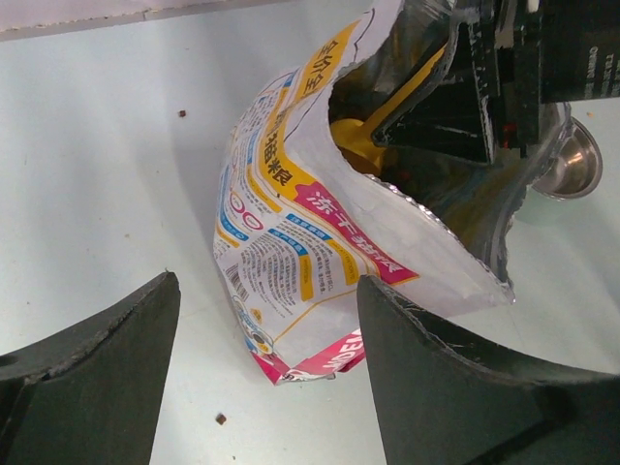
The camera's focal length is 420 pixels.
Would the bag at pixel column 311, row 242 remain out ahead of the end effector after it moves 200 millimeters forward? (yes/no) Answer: No
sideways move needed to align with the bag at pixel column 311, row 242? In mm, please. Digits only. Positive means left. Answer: -32
